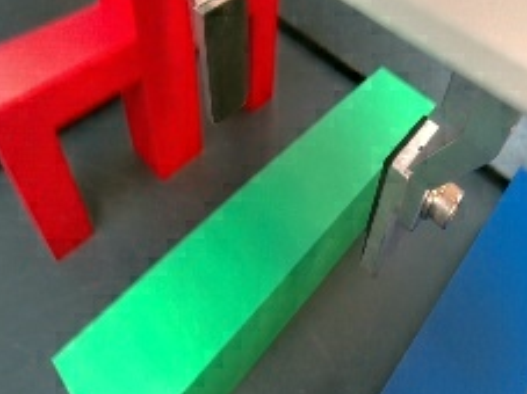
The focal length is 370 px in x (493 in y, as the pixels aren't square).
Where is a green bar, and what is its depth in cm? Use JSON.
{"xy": [147, 376], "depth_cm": 11.8}
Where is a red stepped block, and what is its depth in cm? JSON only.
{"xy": [138, 45], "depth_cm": 16.0}
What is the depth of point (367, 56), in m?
0.267
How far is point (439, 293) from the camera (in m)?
0.185
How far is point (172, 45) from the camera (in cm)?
17.3
